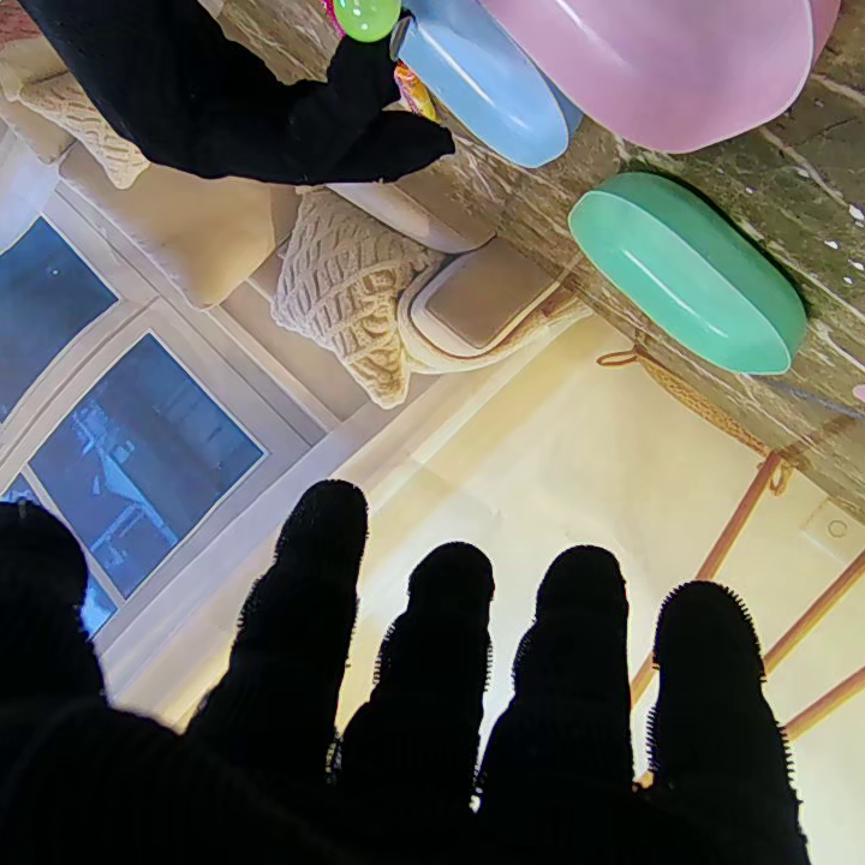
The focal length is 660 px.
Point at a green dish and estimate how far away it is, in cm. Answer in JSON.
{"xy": [656, 238], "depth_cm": 30.8}
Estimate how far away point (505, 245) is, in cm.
62.9
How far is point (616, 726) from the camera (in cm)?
9.0
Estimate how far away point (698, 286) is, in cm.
31.4
